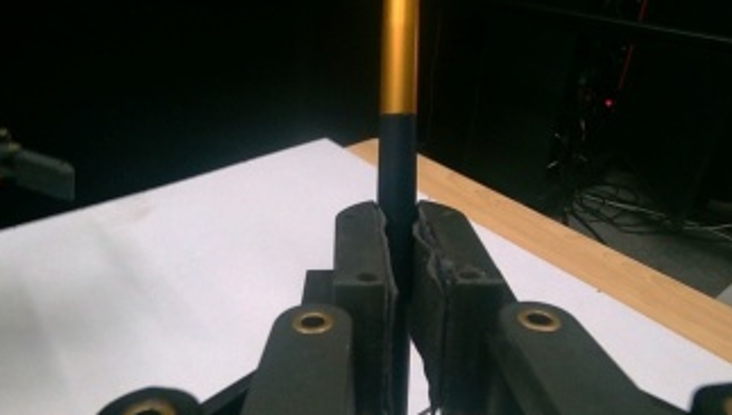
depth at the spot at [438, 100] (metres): 1.574
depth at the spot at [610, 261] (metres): 0.491
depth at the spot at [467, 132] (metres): 1.738
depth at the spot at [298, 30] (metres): 1.161
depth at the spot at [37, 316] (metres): 0.371
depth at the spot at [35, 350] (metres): 0.344
